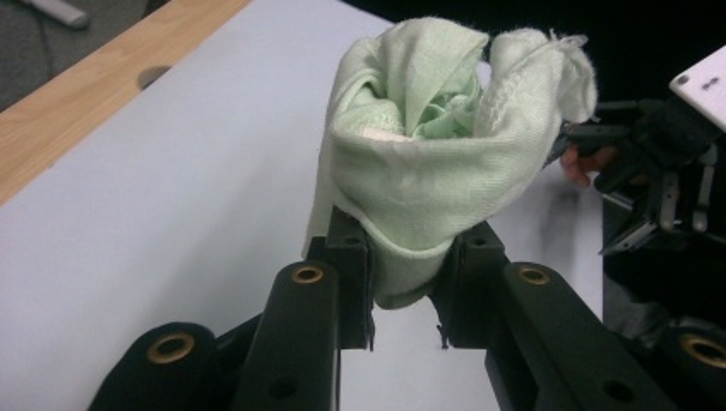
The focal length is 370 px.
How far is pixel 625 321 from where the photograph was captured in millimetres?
389

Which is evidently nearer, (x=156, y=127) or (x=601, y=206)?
(x=156, y=127)

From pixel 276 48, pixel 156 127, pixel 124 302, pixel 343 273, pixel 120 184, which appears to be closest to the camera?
pixel 343 273

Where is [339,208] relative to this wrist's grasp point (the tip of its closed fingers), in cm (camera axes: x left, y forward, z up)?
(1.5, -2.2, 0.7)

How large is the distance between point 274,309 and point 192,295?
0.836ft

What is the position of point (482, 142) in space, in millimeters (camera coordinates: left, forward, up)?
(-23, 73, 12)

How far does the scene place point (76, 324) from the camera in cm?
25.8

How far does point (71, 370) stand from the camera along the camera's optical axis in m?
0.24

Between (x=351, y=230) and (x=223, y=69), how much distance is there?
400mm

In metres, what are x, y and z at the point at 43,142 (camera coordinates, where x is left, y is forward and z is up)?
(0.303, 0.349, 0.060)

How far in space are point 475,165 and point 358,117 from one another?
0.03 m

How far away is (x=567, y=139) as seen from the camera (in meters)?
0.31

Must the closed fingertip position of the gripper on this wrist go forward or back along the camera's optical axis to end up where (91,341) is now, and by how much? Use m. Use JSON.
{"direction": "forward", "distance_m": 0.141}

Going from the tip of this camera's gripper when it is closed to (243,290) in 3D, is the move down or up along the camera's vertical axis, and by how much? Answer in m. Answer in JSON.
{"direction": "down", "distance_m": 0.060}

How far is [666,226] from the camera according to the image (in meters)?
0.28

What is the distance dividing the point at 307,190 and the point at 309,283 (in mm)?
290

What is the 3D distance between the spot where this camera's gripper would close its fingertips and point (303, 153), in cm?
28.1

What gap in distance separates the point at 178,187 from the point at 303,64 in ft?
0.71

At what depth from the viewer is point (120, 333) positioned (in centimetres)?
26.1

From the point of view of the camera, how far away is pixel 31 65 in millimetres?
1179

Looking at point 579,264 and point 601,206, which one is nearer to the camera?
point 579,264

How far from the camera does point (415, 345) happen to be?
0.30 m

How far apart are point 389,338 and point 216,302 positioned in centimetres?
13.8

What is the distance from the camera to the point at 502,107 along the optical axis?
0.07m

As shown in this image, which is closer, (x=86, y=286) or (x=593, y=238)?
(x=86, y=286)

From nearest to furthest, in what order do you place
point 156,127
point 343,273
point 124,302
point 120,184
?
point 343,273 < point 124,302 < point 120,184 < point 156,127

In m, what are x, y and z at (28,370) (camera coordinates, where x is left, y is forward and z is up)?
(0.216, 0.239, -0.107)
